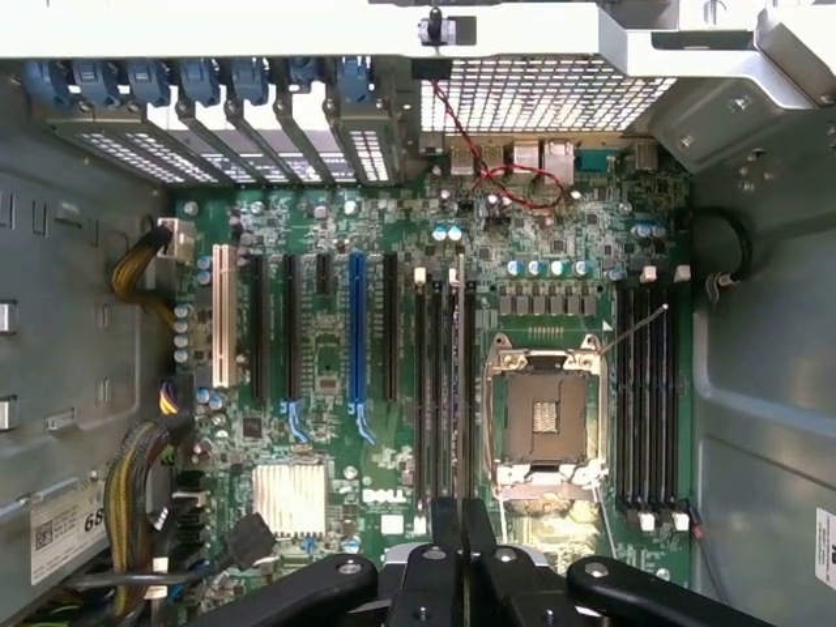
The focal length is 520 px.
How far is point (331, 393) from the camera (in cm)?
32.3
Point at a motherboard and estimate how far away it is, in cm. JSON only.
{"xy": [419, 342], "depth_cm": 32.0}
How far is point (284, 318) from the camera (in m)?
0.32
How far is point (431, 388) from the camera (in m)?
0.32
